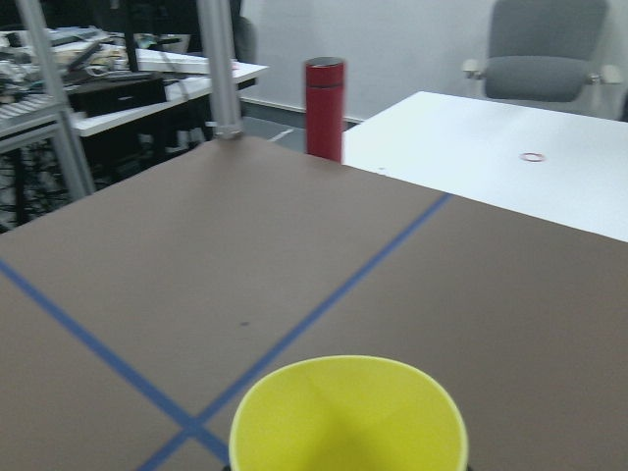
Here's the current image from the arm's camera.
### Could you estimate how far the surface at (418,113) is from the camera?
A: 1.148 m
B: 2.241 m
A: 1.148 m

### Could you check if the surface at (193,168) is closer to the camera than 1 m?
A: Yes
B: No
A: Yes

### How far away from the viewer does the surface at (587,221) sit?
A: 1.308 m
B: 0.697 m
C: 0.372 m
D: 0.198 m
B: 0.697 m

